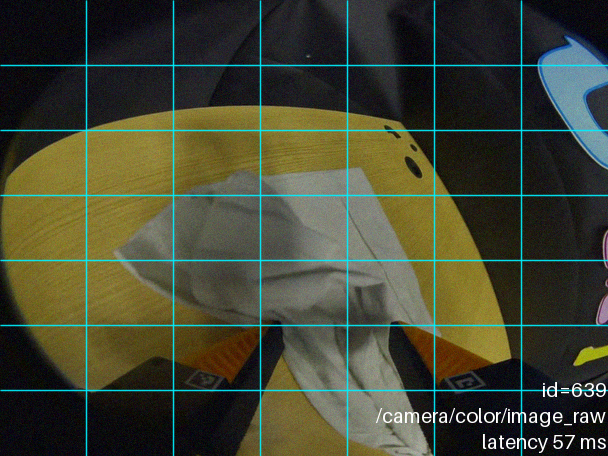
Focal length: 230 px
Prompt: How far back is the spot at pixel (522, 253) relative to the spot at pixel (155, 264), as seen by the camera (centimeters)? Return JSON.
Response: {"result_cm": 20}

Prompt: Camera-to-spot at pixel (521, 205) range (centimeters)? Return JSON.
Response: {"result_cm": 30}

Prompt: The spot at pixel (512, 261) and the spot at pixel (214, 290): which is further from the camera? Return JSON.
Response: {"result": "spot at pixel (512, 261)"}

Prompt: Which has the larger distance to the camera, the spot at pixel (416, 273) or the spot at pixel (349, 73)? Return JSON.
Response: {"result": "spot at pixel (349, 73)"}

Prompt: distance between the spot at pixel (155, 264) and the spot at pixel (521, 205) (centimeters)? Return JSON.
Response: {"result_cm": 57}

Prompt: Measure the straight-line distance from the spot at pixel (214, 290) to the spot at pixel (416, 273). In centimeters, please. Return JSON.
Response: {"result_cm": 23}

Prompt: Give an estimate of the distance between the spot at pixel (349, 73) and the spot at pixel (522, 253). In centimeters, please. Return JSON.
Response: {"result_cm": 64}

